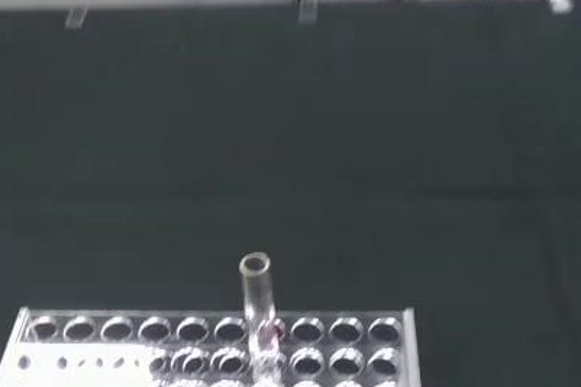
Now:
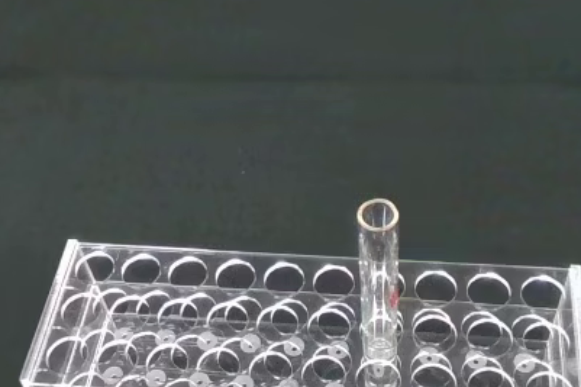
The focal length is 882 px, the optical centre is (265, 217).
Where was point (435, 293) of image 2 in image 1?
[307, 336]
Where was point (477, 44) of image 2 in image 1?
[344, 162]
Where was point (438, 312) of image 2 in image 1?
[310, 351]
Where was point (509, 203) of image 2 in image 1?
[370, 278]
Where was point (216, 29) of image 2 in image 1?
[136, 156]
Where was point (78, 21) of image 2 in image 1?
[21, 152]
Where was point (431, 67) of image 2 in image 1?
[308, 180]
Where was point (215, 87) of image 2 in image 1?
[136, 200]
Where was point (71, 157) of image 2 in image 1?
[17, 258]
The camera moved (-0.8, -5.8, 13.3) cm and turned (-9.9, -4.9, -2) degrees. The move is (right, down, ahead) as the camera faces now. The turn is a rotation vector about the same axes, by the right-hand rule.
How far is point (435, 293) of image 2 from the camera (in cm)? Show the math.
Match in image 1: (307, 336)
Lens distortion: small
Without the rotation = (307, 336) rotated by (9.9, 4.9, 2) degrees = (381, 186)
Shift in y = 186 - 293 = -107 px
Pixels from centre = 186 - 217 = -31 px
Depth = (focal length * move down - pixels from centre * move ahead) / shift = (882 * (-5.8) - (-31) * 13.3) / (-107) = (-5115.6 - (-412.3)) / (-107) = -4703.3 / (-107) = 44.0 cm
